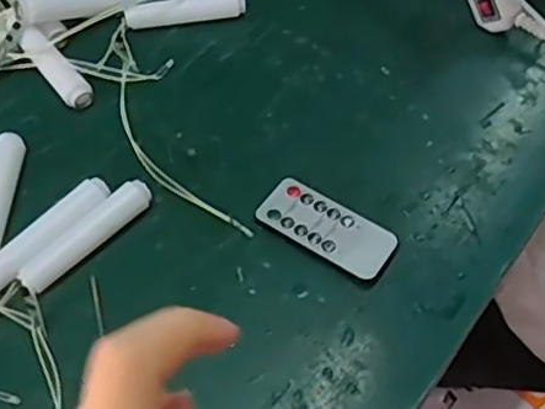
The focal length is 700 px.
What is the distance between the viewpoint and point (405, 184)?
1.495 feet

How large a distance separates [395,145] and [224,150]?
11.6 cm

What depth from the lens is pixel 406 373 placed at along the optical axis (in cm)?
37.9

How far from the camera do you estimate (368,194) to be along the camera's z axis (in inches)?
17.59

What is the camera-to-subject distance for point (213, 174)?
456mm

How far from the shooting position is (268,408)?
0.367 metres

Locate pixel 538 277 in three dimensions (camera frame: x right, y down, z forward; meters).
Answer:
(0.243, 0.067, 0.630)

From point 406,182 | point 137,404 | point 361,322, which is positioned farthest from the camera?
point 406,182

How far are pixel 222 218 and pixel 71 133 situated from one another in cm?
12.6

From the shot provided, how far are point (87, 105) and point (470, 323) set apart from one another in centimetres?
29.1

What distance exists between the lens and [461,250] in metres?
0.424

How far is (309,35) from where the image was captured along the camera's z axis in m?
0.542

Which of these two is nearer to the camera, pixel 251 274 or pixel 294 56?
pixel 251 274

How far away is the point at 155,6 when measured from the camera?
1.733ft

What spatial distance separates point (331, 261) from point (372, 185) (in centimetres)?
6.6

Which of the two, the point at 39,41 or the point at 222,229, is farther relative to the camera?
the point at 39,41

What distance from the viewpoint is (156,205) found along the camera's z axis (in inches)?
17.41

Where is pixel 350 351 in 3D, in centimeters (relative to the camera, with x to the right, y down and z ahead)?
(4.3, 8.1, 38.6)

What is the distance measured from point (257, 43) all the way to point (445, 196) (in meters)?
0.191

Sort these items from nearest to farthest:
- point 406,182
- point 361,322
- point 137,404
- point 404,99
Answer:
point 137,404
point 361,322
point 406,182
point 404,99

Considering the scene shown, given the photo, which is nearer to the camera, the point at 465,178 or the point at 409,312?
the point at 409,312

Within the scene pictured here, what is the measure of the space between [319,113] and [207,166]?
0.089 metres

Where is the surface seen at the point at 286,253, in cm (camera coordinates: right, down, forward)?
(0.8, 2.9, 42.3)
